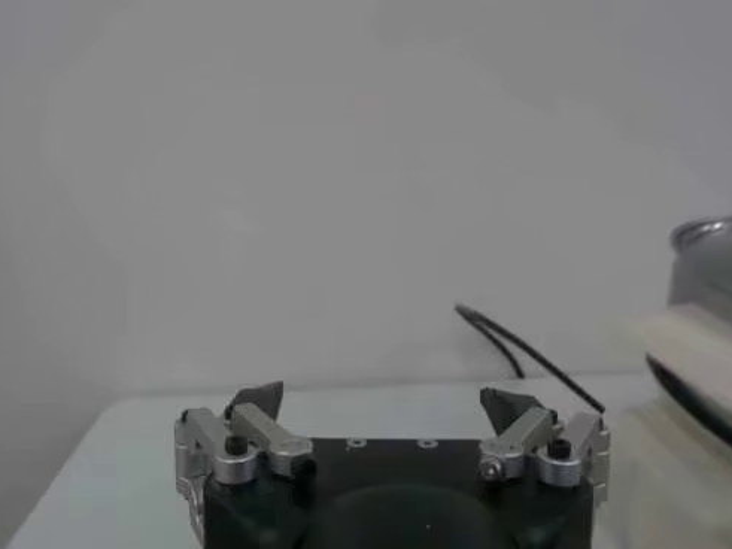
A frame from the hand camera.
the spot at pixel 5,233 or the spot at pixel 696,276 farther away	spot at pixel 5,233
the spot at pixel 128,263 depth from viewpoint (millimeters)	468
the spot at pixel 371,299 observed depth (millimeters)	515
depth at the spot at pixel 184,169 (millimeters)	451
